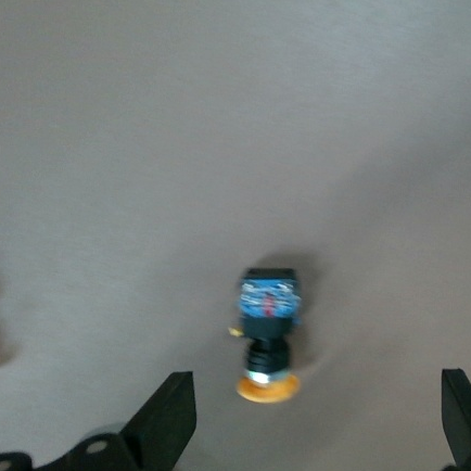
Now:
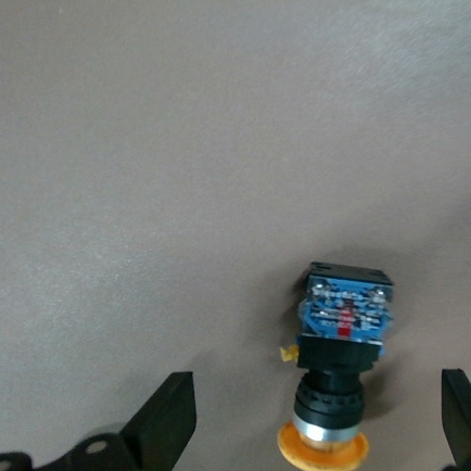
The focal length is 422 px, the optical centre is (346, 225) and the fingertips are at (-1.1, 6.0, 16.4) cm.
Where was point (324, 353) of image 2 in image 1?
[258, 327]
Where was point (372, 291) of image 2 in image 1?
[283, 284]
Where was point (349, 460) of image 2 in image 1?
[286, 392]
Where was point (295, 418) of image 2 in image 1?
[246, 371]
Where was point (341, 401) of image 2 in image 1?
[272, 355]
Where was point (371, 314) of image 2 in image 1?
[284, 299]
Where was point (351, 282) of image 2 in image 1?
[268, 280]
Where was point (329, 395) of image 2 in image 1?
[264, 353]
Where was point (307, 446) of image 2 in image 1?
[256, 387]
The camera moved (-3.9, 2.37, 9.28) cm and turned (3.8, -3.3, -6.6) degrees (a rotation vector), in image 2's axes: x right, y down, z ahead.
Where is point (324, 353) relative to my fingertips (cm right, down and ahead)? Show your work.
Same point in image 1: (258, 327)
Lens distortion: small
Without the rotation = (258, 327) rotated by (-3.8, 3.3, 6.6) degrees = (269, 346)
Parallax in x = 269 - 324 = -55 px
Pixels from centre = 269 - 346 = -77 px
Depth = (focal length · move right - pixels from centre · move ahead) / parallax = (422 · (-3.9) - (-77) · 9.28) / (-55) = (-1645.8 - (-714.56)) / (-55) = -931.24 / (-55) = 16.9 cm
Right of the camera = (x - centre x) · depth / focal length = (324 - 346) · 16.9 / 422 = -0.9 cm
Down from the camera = (y - centre y) · depth / focal length = (353 - 225) · 16.9 / 422 = 5.1 cm
Offset = (right, down, depth) - fingertips = (-0.9, 5.1, 16.9) - (-1.1, 6.0, 16.4) = (0.2, -0.9, 0.5) cm
Would closing now pinch that exact spot? maybe
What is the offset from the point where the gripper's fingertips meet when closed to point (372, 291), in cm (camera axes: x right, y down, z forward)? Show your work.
Same point in image 1: (283, 284)
Lens distortion: small
Without the rotation = (283, 284) rotated by (-3.8, 3.3, 6.6) degrees = (299, 306)
Parallax in x = 299 - 372 = -73 px
Pixels from centre = 299 - 346 = -47 px
Depth = (focal length · move right - pixels from centre · move ahead) / parallax = (422 · (-3.9) - (-47) · 9.28) / (-73) = (-1645.8 - (-436.16)) / (-73) = -1209.64 / (-73) = 16.6 cm
Right of the camera = (x - centre x) · depth / focal length = (372 - 346) · 16.6 / 422 = 1.0 cm
Down from the camera = (y - centre y) · depth / focal length = (291 - 225) · 16.6 / 422 = 2.6 cm
Offset = (right, down, depth) - fingertips = (1.0, 2.6, 16.6) - (-1.1, 6.0, 16.4) = (2.1, -3.4, 0.2) cm
Would closing now pinch that exact spot? no
